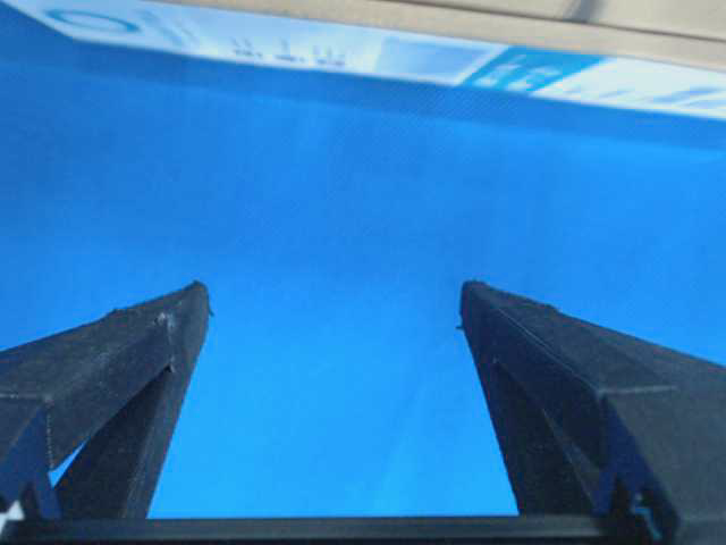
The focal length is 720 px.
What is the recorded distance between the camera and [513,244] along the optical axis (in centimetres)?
22.8

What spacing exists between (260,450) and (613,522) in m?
0.173

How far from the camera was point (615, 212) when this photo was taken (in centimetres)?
22.6

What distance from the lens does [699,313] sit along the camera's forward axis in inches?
9.08

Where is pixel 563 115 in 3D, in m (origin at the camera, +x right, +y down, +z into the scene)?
(0.066, -0.047, 0.224)

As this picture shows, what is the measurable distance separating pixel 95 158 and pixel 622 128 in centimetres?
16.4

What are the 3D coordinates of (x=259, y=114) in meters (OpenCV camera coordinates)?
(-0.028, -0.048, 0.224)

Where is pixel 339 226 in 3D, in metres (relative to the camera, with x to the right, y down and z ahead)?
(-0.003, -0.013, 0.228)

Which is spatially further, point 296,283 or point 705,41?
point 296,283

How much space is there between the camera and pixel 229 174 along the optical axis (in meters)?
0.226

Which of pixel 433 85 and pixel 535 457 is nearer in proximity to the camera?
pixel 535 457

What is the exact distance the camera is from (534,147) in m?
0.224

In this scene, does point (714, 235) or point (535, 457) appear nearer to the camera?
point (535, 457)

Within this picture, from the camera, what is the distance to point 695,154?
0.735 feet

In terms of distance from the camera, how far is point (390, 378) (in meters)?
0.234

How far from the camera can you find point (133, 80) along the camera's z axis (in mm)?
224

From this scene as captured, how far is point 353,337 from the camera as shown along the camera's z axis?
0.232 metres

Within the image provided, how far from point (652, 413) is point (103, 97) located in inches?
7.59

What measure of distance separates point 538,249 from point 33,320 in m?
0.163

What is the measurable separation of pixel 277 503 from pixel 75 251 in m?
0.105

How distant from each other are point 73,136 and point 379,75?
9.7 centimetres
